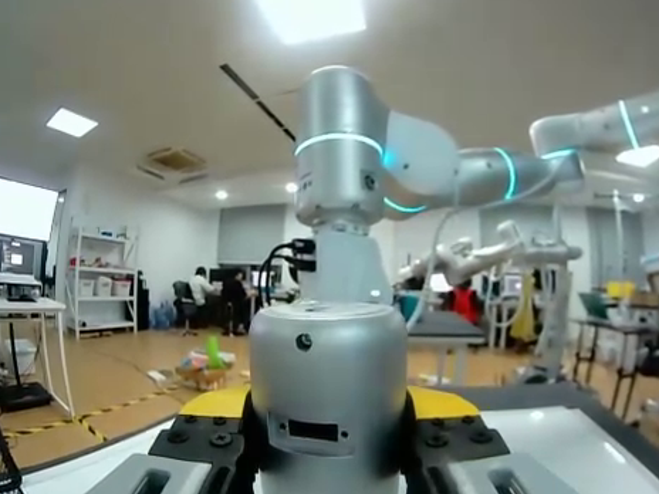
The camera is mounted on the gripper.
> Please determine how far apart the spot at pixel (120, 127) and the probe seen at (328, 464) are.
393.3 centimetres
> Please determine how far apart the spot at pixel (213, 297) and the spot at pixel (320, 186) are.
547.2 centimetres
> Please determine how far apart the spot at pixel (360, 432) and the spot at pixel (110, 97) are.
340.5 centimetres
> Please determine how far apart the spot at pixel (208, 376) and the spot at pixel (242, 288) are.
308.9 centimetres
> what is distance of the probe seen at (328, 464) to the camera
6.8 centimetres
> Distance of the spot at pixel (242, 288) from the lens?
519.2 centimetres
